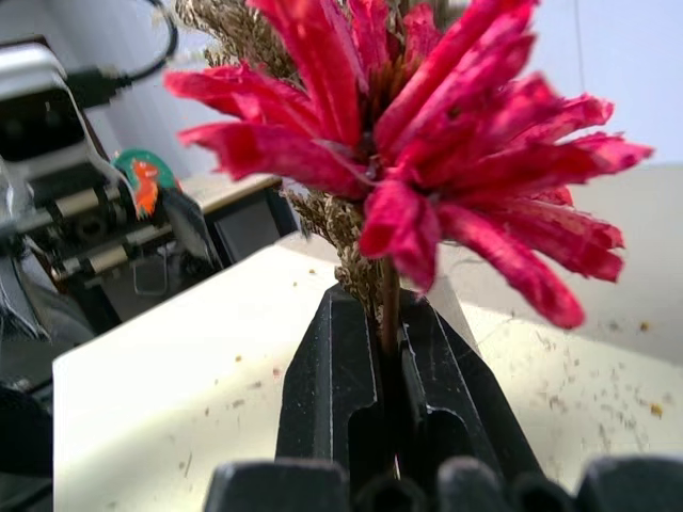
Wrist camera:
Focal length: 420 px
Along the viewing direction, how far away is the surface at (67, 181)? I need it in metres. Number only.
=> 0.204
How far off is the surface at (285, 178) from the surface at (317, 83)? I need it in metres. Number only.
=> 0.017
What's the distance from my viewpoint to the surface at (370, 82)? I need it in metres. Number only.
=> 0.075
